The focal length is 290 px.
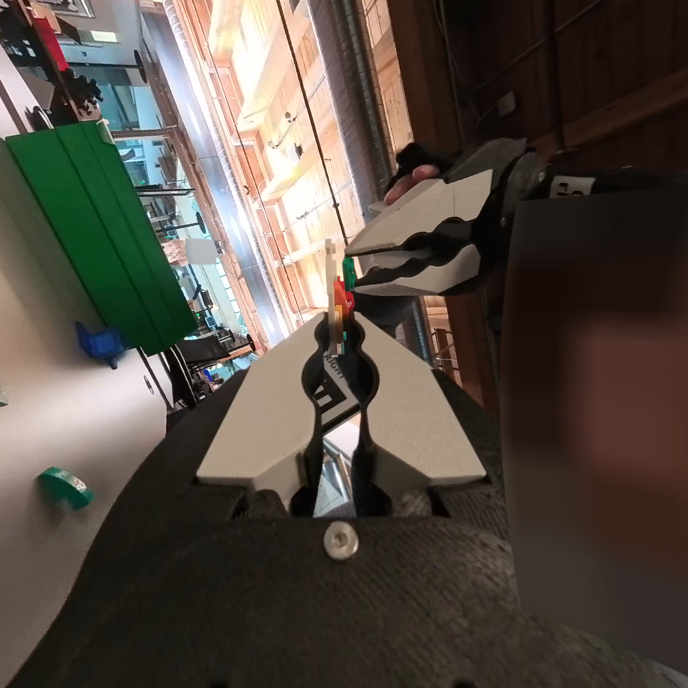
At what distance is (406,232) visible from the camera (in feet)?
0.505

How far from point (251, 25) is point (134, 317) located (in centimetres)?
623.8

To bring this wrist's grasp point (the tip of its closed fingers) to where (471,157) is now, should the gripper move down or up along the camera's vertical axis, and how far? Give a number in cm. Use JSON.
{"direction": "up", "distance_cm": 8.6}

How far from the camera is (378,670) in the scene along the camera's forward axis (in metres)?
0.038

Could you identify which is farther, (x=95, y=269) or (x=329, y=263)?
(x=95, y=269)

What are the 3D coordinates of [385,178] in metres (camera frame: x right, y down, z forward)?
(0.355, -1.406, 2.454)

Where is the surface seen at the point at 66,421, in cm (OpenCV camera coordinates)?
(-17.3, 4.8, 18.0)

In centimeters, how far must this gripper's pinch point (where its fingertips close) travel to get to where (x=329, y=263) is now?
3.1

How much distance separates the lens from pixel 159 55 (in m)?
4.782

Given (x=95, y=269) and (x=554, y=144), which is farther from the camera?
(x=554, y=144)

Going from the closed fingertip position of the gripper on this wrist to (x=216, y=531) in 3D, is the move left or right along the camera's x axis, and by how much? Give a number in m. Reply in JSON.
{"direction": "left", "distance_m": 0.023}

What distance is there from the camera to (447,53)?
7.052ft

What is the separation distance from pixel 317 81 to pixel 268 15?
4.279 ft

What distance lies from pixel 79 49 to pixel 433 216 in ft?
24.732

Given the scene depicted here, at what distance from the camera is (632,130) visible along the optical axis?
5.597 feet

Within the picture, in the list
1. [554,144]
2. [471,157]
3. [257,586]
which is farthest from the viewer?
[554,144]

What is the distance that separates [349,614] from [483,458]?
4.3 centimetres

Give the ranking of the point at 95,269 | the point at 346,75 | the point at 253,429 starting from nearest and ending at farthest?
the point at 253,429 < the point at 95,269 < the point at 346,75

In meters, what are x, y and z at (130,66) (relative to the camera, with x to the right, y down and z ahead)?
(-3.383, -4.400, 4.576)

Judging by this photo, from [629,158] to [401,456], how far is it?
8.802 ft

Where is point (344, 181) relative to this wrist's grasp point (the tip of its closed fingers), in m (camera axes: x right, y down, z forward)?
(0.002, -2.207, 3.795)

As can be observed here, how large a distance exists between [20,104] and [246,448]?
0.781 metres

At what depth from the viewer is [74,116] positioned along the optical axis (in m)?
3.130

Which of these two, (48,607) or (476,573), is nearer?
(476,573)

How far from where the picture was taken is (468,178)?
162 millimetres

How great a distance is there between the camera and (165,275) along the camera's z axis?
0.395 meters

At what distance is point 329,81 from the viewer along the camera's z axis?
2452 mm
